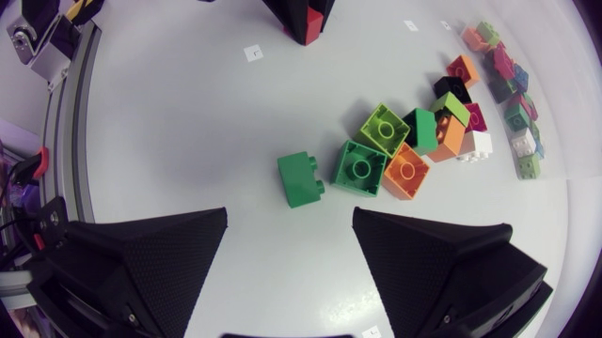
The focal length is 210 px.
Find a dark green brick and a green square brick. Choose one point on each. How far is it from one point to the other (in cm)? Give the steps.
Dark green brick: pixel (301, 178), depth ≈ 12.9 cm
Green square brick: pixel (359, 167), depth ≈ 14.8 cm
Offset in the image plane ≈ 4.3 cm
Depth offset = 14.8 − 12.9 = 1.9 cm
Straight-line distance = √(offset in the image plane² + depth offset²) = √(4.3² + 1.9²) = 4.7 cm
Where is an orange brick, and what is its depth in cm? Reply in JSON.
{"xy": [406, 174], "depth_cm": 14.6}
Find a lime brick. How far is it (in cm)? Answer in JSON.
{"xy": [385, 127], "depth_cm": 15.2}
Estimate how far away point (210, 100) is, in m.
0.170
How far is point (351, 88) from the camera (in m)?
0.176
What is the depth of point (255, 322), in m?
0.135
